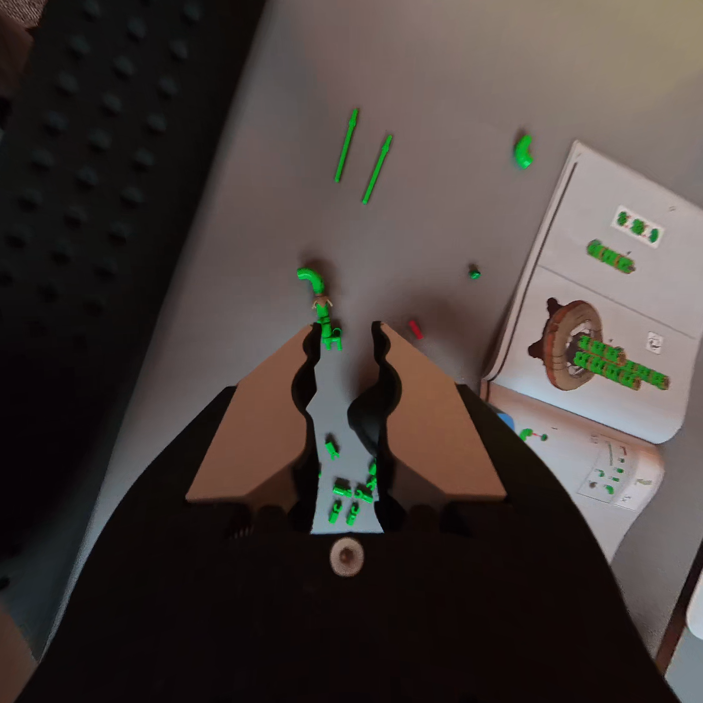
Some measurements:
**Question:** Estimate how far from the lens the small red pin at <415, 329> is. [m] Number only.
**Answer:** 0.216

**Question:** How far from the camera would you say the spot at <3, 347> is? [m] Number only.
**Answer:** 0.165

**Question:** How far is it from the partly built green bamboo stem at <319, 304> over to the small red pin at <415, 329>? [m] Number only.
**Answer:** 0.072

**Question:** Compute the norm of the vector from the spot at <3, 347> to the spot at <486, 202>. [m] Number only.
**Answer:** 0.320

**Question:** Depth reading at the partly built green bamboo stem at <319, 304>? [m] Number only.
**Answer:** 0.198

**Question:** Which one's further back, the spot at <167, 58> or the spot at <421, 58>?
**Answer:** spot at <421, 58>

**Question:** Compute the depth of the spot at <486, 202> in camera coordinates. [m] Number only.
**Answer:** 0.220

